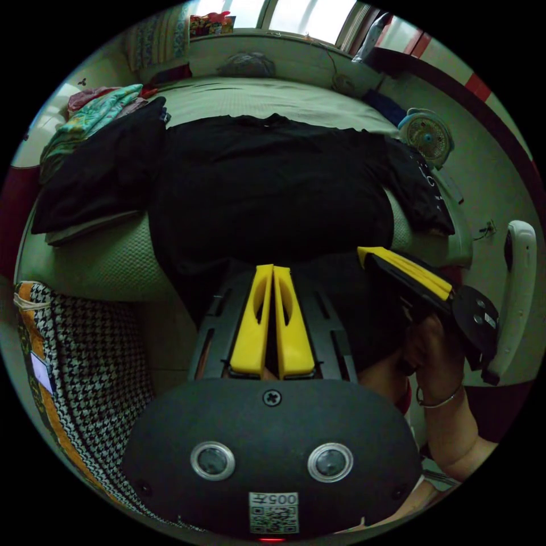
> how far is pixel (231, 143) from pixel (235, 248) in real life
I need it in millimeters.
313 mm
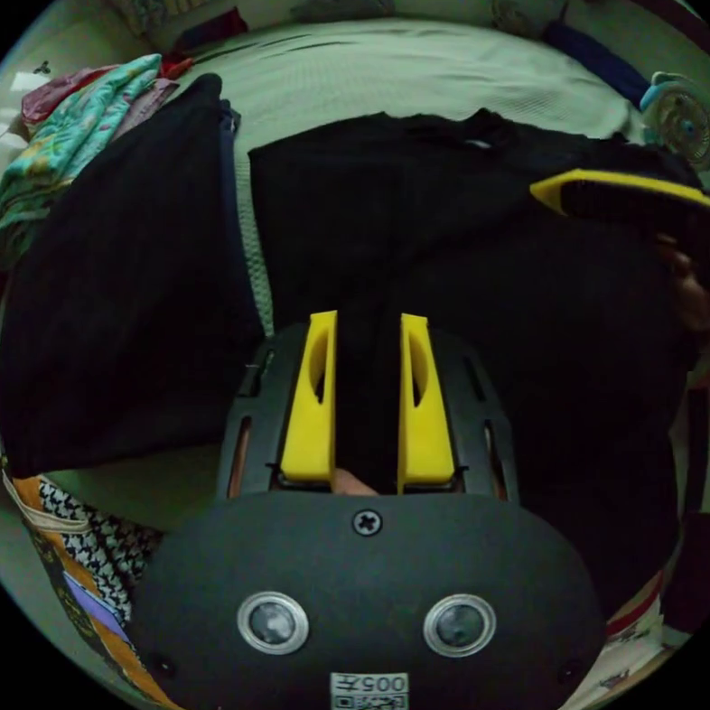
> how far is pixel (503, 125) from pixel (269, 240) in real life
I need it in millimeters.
387 mm
